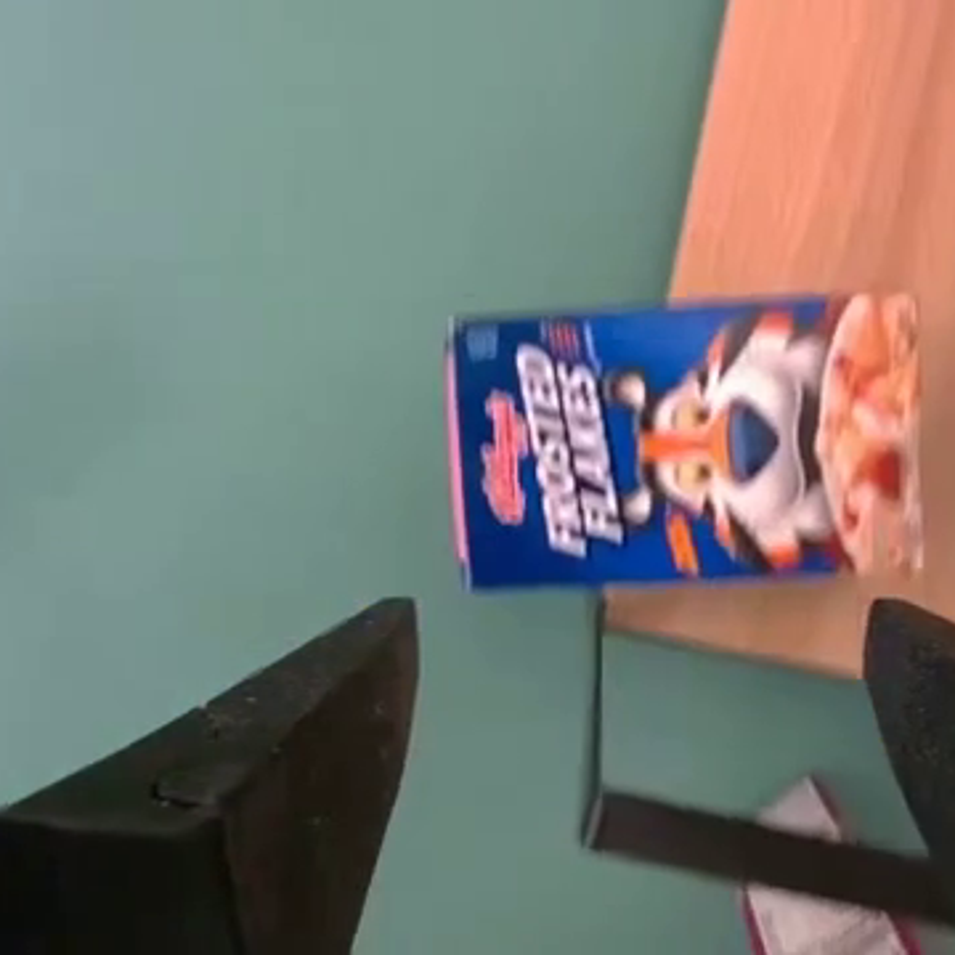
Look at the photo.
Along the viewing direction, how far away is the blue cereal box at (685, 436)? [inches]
~8.6 in.
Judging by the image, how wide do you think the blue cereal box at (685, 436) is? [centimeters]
~6.9 cm.
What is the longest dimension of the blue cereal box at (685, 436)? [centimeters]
~11.9 cm.
